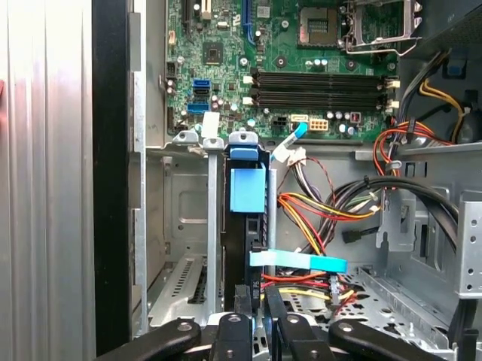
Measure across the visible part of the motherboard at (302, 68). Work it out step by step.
True size ≈ 24.3 cm
Endpoints: (166, 66), (396, 71)
Apparent size = sqrt((396 - 166)^2 + (71 - 66)^2) = 230 px
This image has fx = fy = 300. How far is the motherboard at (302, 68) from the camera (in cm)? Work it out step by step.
Depth = focal length * true size / apparent size = 300 * 24.3 / 230 = 31.7 cm
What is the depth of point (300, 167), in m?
0.314
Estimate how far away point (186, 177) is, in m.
0.331
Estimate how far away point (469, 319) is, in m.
0.199
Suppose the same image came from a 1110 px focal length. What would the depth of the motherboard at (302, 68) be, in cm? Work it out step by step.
Depth = focal length * true size / apparent size = 1110 * 24.3 / 230 = 117.3 cm
